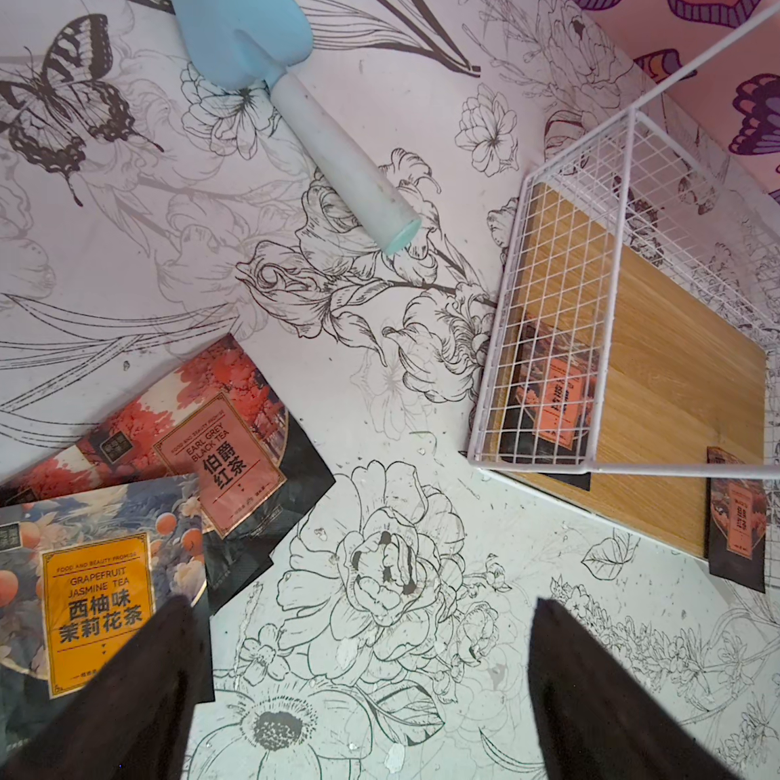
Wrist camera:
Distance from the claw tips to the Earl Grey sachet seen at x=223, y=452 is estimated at thirteen centimetres.
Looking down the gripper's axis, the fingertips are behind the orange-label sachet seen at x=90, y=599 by six centimetres.
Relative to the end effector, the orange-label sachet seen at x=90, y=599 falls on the left.
